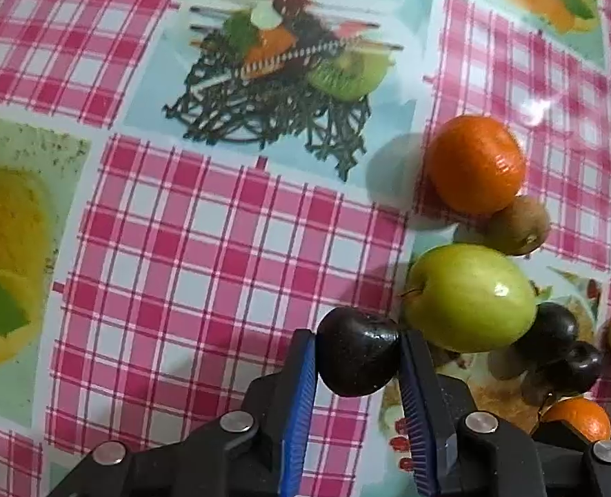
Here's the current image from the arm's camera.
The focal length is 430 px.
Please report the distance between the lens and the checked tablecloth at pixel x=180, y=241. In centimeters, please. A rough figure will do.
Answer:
The checked tablecloth at pixel x=180, y=241 sits about 15 cm away.
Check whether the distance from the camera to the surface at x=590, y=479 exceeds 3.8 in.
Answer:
nope
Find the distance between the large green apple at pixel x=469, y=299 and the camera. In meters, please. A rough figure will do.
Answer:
I'd estimate 0.13 m.
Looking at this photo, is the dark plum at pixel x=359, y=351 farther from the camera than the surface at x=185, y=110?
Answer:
nope
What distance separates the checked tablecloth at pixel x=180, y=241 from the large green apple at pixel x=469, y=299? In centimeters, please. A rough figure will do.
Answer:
10 cm
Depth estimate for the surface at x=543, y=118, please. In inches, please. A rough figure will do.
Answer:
Approximately 7 in.
